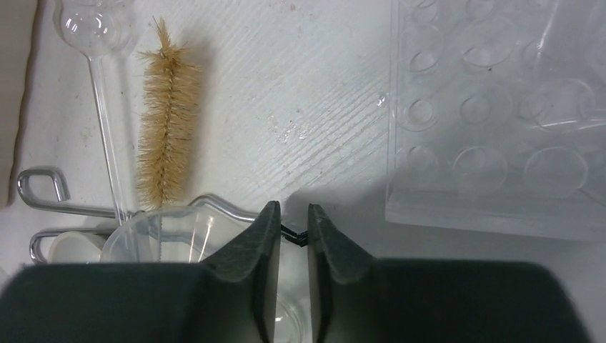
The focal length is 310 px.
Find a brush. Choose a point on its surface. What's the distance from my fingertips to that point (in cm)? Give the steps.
Where the fingertips would meet: at (294, 209), depth ≈ 14.9 cm
Brush: at (171, 87), depth ≈ 16.8 cm
Forward = object depth − fingertip depth = 16.8 − 14.9 = 1.9 cm
Right of the fingertips ≈ -6.7 cm
Down from the fingertips ≈ -6.4 cm
Distance = √(forward² + right² + down²) = √(1.9² + (-6.7)² + (-6.4)²) = 9.5 cm
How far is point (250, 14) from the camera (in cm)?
14.9
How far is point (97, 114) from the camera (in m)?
0.198
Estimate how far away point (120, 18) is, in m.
0.180
